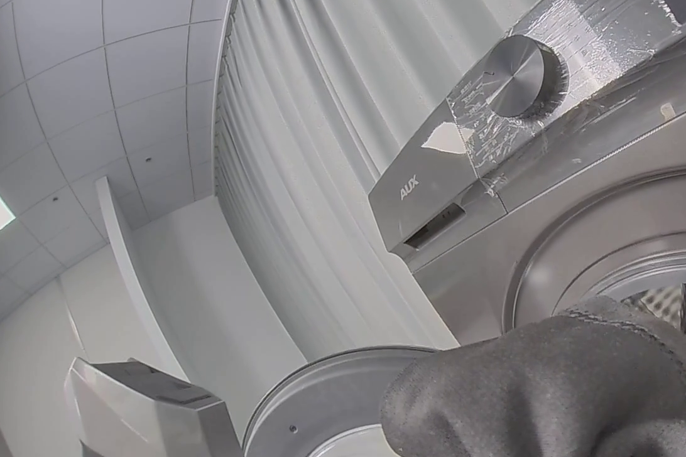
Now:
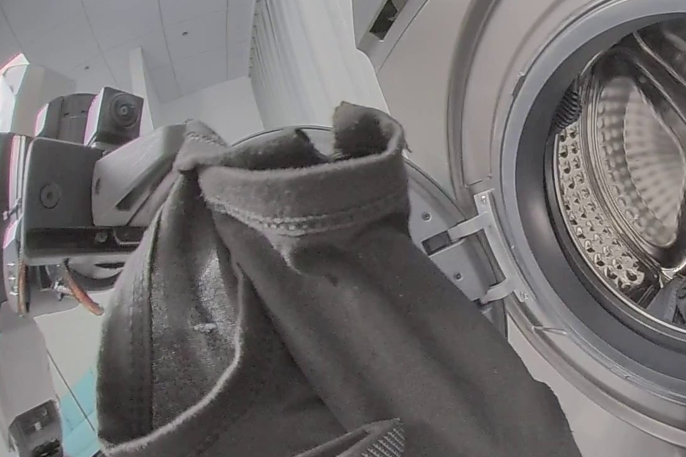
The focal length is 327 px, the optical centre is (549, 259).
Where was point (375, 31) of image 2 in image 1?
[410, 243]
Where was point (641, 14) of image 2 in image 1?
[674, 281]
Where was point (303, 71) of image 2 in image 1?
[277, 198]
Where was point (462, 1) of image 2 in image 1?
[510, 247]
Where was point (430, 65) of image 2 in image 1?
[479, 285]
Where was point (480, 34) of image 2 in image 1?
[530, 270]
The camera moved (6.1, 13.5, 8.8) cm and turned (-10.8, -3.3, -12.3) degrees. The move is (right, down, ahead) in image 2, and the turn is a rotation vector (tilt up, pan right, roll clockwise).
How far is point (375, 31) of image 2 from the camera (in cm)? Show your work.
In image 1: (410, 243)
Lens distortion: too large to triangulate
Depth ≈ 29.7 cm
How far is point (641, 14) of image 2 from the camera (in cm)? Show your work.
In image 1: (674, 281)
Lens distortion: too large to triangulate
Depth ≈ 15.6 cm
